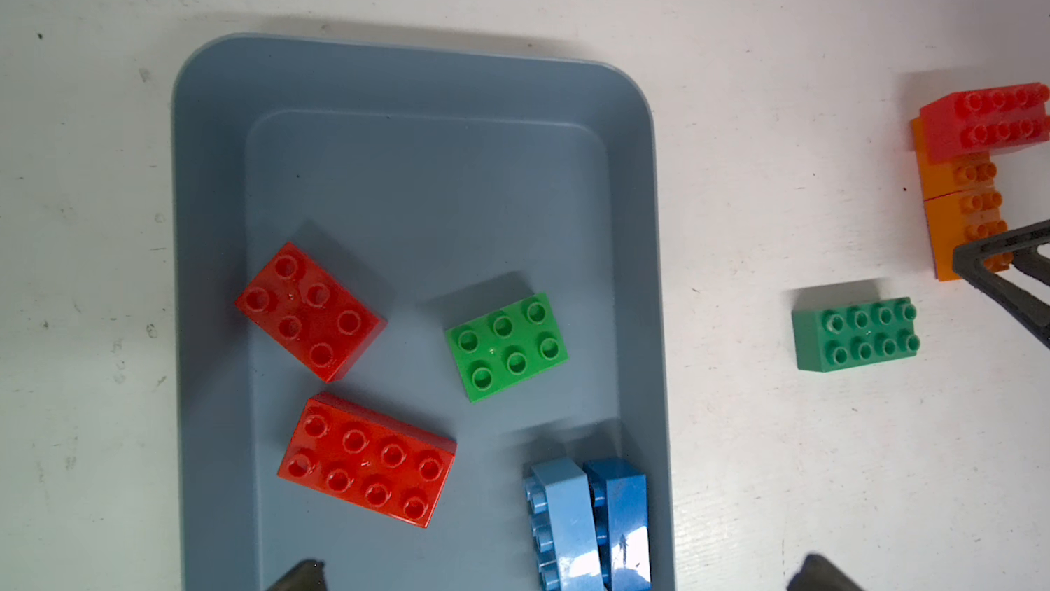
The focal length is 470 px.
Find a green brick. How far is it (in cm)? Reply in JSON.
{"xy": [508, 345], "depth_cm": 20.9}
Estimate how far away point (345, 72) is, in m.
0.196
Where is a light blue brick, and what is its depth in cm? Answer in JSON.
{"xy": [554, 485], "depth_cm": 20.0}
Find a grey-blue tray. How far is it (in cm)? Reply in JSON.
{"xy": [456, 176], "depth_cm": 22.8}
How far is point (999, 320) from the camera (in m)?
0.304
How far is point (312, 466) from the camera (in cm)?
18.7
